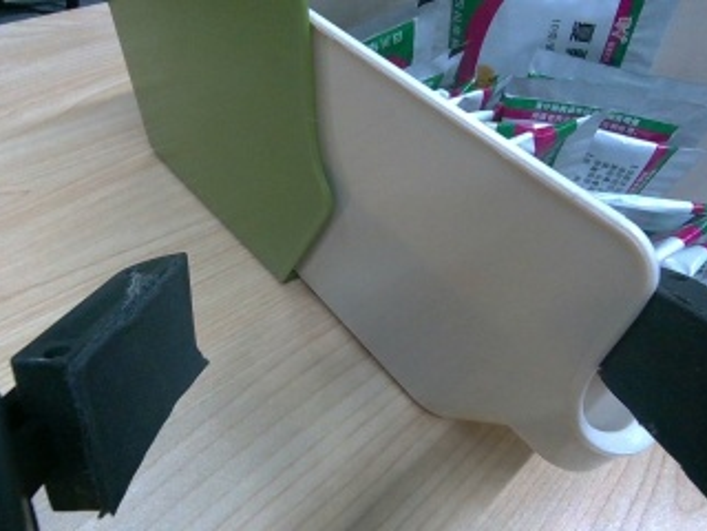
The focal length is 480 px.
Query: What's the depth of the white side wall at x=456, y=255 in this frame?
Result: Approx. 99 mm.
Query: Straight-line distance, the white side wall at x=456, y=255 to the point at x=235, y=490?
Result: Approx. 108 mm.
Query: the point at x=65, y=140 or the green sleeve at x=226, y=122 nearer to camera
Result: The green sleeve at x=226, y=122.
